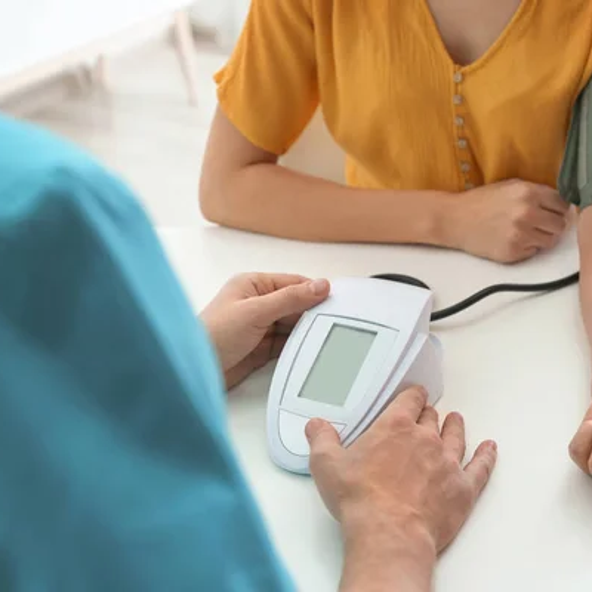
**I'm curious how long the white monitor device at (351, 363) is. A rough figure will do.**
It comes to about 6 in.

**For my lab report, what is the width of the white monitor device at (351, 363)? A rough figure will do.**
Approximately 4 in.

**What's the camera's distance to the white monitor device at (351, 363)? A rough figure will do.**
Approximately 44 in.

